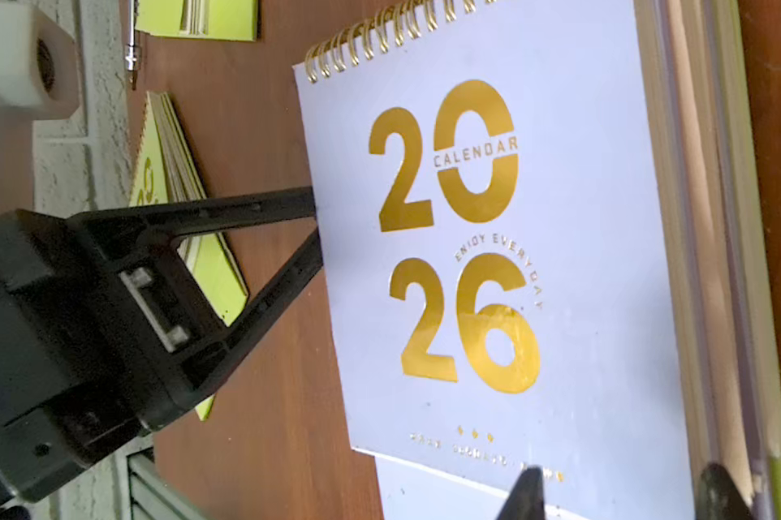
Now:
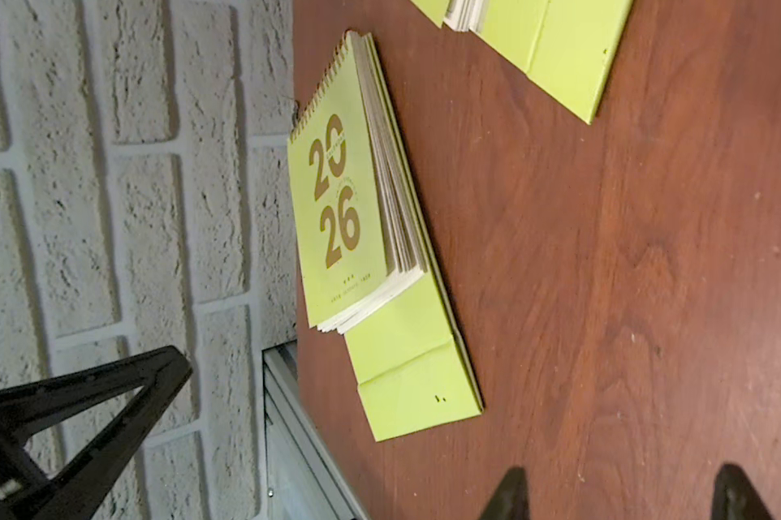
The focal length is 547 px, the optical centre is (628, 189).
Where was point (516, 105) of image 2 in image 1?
[223, 57]
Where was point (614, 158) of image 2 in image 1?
[259, 43]
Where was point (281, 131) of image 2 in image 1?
hidden
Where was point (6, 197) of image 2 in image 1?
out of view
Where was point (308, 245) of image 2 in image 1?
hidden
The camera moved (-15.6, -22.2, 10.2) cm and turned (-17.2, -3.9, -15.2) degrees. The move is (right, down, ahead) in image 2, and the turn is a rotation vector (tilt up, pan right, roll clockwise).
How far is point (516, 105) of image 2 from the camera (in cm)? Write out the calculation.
Match in image 1: (223, 57)
Lens distortion: small, but non-square pixels can throw off triangulation
Depth ≈ 23.2 cm
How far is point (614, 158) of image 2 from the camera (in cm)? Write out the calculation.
Match in image 1: (259, 43)
Lens distortion: small, but non-square pixels can throw off triangulation
Depth ≈ 19.8 cm
